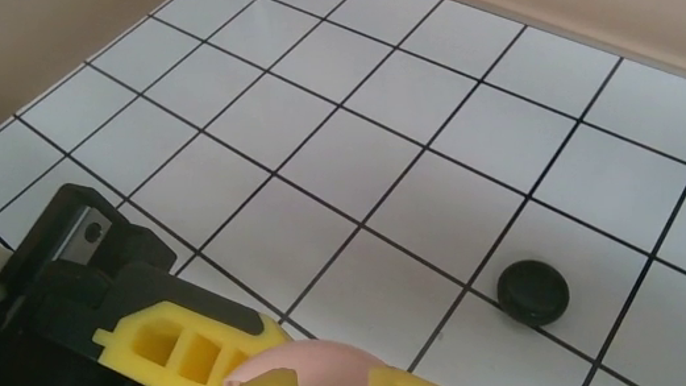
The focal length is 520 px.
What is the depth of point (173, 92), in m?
0.56
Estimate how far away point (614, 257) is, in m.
0.39
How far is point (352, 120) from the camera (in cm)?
50.6
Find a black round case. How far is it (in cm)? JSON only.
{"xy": [532, 291], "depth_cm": 36.8}
